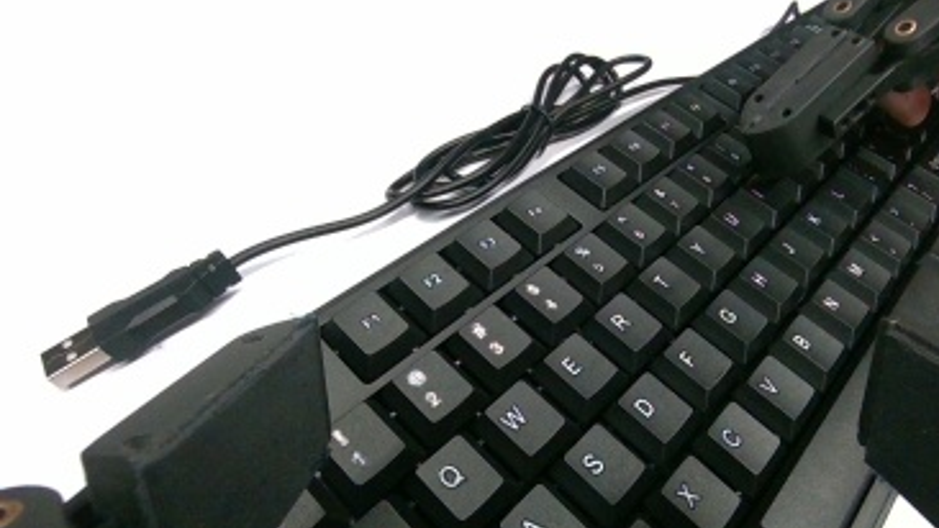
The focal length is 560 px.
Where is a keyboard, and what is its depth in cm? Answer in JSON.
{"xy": [599, 360], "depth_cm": 13.1}
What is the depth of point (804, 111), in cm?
15.5
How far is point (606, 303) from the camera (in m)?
0.148
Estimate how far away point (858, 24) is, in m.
0.167
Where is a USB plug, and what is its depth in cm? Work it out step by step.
Position in the image: (142, 319)
Edge pixels: (128, 297), (152, 343)
Size in pixels = sqrt((152 - 128)^2 + (343 - 297)^2) = 52 px
Physical size ≈ 1.3 cm
Distance from the camera = focal length * physical size / size in pixels = 560 * 1.3 / 52 = 14.0 cm
